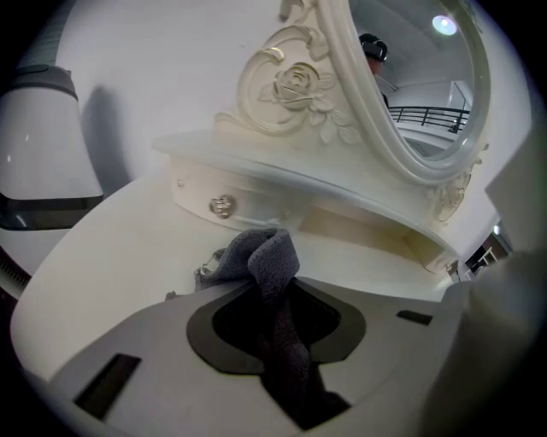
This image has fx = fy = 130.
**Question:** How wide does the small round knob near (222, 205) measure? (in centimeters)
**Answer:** about 2.4 cm

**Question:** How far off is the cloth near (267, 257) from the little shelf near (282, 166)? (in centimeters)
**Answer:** about 7.3 cm

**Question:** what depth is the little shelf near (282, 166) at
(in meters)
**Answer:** about 0.102 m

